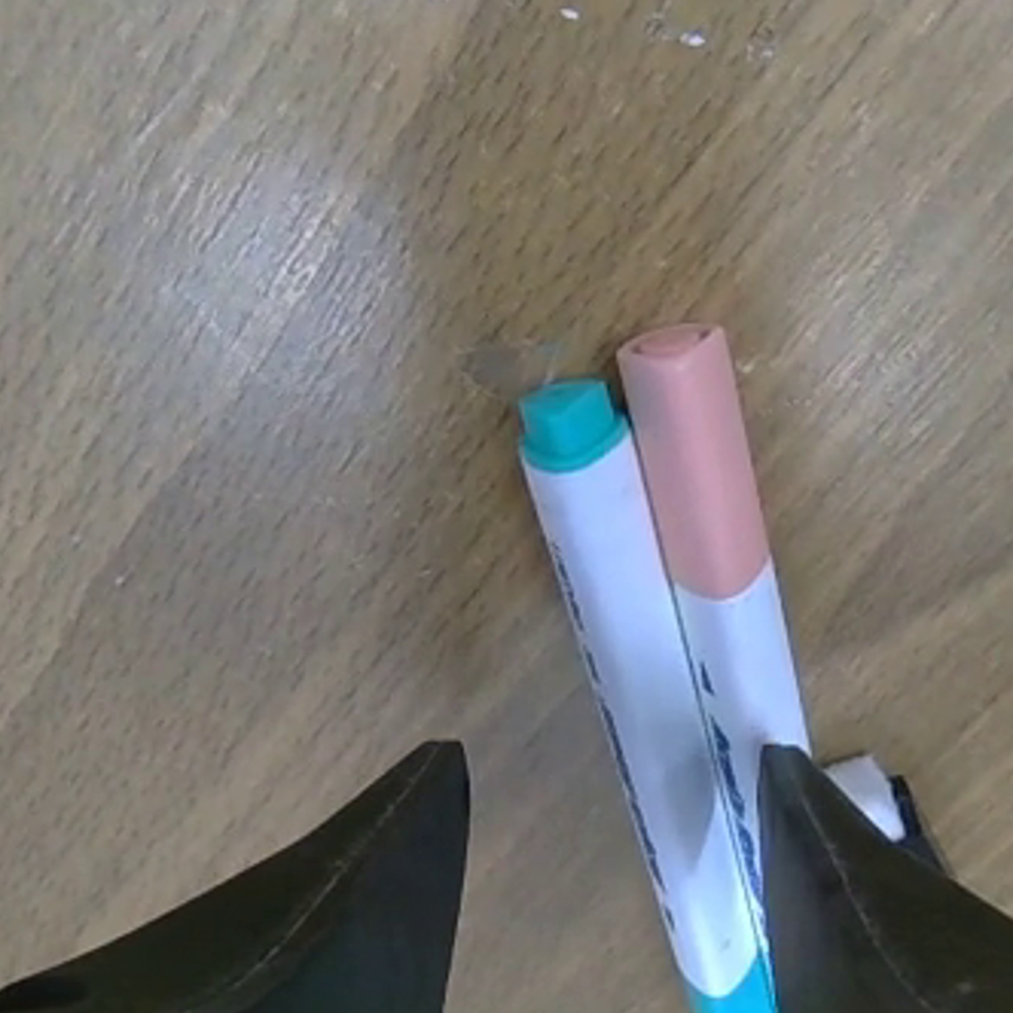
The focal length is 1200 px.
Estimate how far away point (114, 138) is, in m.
0.125
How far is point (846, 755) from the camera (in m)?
0.169
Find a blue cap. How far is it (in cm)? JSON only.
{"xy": [575, 422], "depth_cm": 13.3}
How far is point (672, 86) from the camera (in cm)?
12.4
